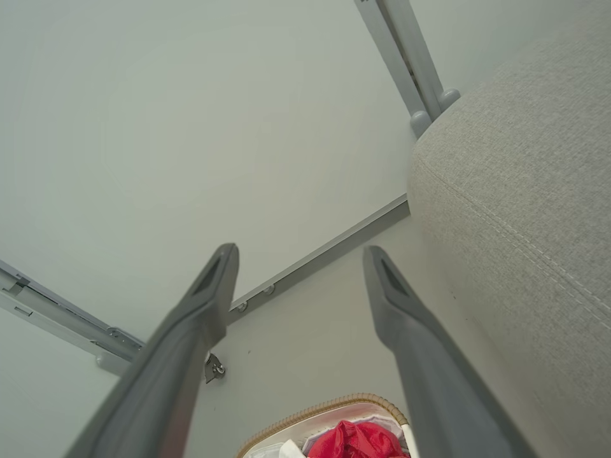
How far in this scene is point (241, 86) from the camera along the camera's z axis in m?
0.61

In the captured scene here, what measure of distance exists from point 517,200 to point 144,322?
964mm

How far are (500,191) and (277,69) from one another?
1.568 ft

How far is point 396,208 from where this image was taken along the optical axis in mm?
856

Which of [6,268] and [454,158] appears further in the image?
[6,268]

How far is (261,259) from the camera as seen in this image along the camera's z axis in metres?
0.82

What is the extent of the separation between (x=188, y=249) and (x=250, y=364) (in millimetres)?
349

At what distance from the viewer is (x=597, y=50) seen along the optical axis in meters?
0.28

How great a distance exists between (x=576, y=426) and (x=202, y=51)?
0.70 meters

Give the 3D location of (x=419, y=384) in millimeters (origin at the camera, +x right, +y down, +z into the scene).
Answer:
(24, 33, 65)

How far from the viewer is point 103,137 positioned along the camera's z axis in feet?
2.01

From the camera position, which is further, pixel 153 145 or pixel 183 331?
pixel 153 145

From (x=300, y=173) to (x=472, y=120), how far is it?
41.5 centimetres

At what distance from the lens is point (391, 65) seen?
62.6 cm

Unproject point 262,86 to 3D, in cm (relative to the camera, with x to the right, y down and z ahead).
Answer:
(-8.3, -27.4, 61.4)

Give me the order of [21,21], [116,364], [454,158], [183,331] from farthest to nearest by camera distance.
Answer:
[116,364], [21,21], [454,158], [183,331]

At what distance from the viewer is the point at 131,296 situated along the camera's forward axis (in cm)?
83.5

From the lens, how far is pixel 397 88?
647mm

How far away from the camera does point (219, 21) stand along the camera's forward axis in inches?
21.69

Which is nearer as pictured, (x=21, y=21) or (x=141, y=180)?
(x=21, y=21)

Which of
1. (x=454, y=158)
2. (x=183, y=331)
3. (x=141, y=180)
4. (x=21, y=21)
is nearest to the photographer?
(x=183, y=331)

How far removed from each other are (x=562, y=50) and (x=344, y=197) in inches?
18.95

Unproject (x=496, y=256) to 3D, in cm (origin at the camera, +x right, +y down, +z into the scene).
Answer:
(15.9, 2.3, 26.3)
